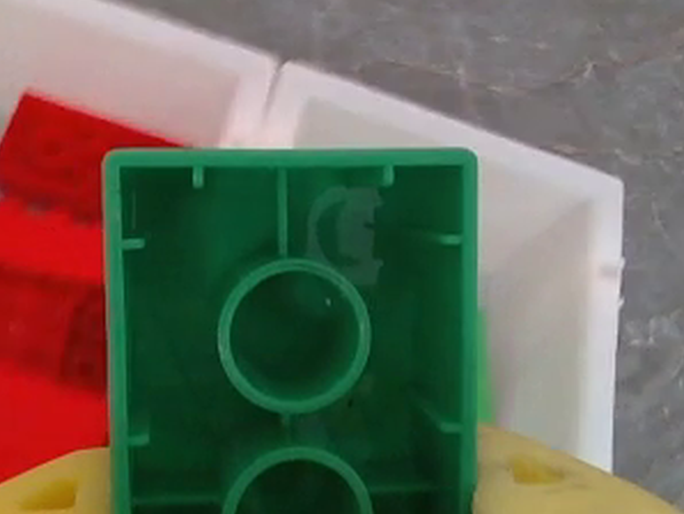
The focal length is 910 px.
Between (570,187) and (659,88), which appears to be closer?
(570,187)

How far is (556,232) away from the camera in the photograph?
31.2cm

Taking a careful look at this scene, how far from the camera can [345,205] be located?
8.3 centimetres

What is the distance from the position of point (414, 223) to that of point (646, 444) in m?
0.308

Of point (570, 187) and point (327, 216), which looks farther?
point (570, 187)

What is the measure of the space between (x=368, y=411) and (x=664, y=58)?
1.334ft

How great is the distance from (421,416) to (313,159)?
0.084ft

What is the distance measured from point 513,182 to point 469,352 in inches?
8.88

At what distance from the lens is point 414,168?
0.264 ft

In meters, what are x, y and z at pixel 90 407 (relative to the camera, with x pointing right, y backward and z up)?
(-0.068, -0.246, -0.040)

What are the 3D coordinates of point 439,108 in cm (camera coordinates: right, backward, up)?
(4.2, -39.0, 6.5)

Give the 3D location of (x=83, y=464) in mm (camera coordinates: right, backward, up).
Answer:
(-24, -85, -19)

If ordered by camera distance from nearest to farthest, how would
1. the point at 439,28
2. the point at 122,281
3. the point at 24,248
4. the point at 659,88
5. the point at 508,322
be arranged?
the point at 122,281 < the point at 24,248 < the point at 508,322 < the point at 439,28 < the point at 659,88

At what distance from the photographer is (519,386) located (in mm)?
311

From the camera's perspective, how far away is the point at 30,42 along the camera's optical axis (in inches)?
10.84

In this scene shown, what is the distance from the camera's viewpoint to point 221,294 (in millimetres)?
79

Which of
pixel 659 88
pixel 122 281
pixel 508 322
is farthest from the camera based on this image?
pixel 659 88

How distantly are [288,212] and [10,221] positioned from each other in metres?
0.220

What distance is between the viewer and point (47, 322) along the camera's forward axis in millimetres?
281

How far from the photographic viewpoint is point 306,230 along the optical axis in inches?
3.24

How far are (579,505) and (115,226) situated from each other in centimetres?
4.4

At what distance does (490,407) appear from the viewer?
1.076 feet

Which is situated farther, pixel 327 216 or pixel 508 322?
pixel 508 322
